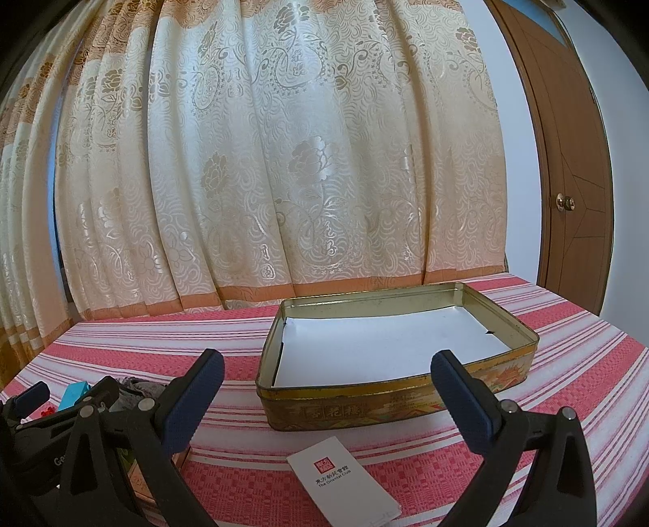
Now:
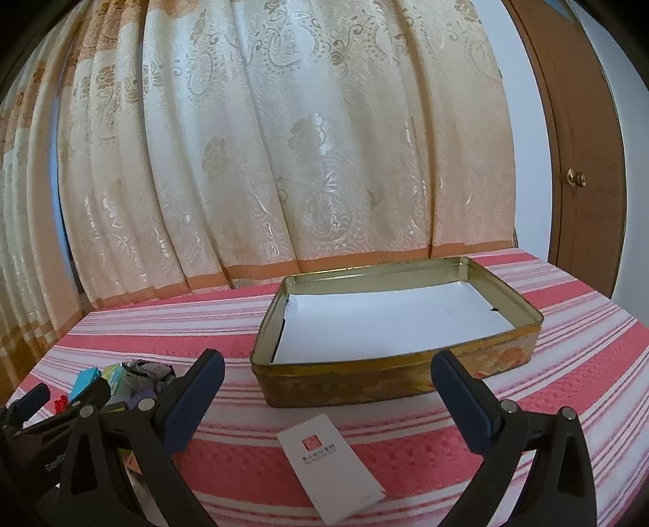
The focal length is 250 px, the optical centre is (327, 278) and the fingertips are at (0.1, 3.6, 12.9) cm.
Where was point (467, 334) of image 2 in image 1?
[464, 357]
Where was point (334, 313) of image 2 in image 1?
[332, 337]
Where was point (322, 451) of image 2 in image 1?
[335, 473]
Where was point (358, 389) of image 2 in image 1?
[365, 411]
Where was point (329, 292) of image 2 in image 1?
[327, 317]
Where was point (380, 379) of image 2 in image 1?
[387, 401]
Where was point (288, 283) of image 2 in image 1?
[286, 306]
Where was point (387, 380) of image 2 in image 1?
[394, 402]
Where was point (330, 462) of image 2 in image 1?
[344, 483]
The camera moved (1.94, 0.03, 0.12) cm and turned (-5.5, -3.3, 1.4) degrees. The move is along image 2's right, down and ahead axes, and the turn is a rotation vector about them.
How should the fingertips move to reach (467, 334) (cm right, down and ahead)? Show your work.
Same point in image 1: (464, 357)
Lens distortion: too large to triangulate
Estimated depth ≈ 25.0 cm
Right of the camera ≈ 16.1 cm
Down from the camera ≈ 6.4 cm
Offset = (right, down, depth) − fingertips = (16.1, 6.4, 25.0) − (0.1, 3.6, 12.9) = (16.0, 2.8, 12.1) cm
Between the fingers? no
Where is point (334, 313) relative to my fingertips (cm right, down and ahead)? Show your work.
Same point in image 1: (332, 337)
Lens distortion: too large to triangulate
Estimated depth ≈ 34.1 cm
Right of the camera = (x − centre x) × depth ÷ focal length = (334 − 327) × 34.1 ÷ 250 = 1.0 cm
Down from the camera = (y − centre y) × depth ÷ focal length = (313 − 278) × 34.1 ÷ 250 = 4.8 cm
Offset = (right, down, depth) − fingertips = (1.0, 4.8, 34.1) − (0.1, 3.6, 12.9) = (0.9, 1.2, 21.2) cm
Between the fingers? no
